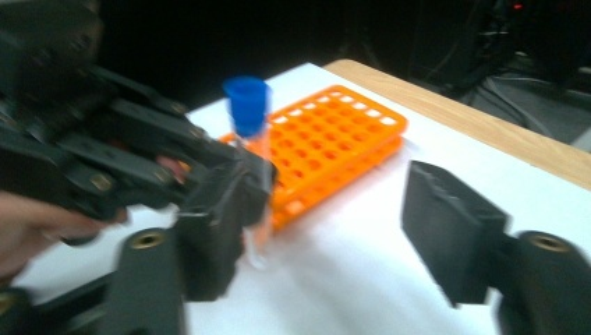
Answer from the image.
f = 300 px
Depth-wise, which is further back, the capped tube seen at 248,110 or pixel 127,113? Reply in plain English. Pixel 127,113 is more distant.
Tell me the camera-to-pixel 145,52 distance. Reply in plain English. Maybe 89.9 cm.
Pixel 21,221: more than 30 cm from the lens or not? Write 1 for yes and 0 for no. 0
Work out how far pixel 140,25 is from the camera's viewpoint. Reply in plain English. Its depth is about 85.7 cm.
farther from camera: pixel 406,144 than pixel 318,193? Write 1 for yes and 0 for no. 1
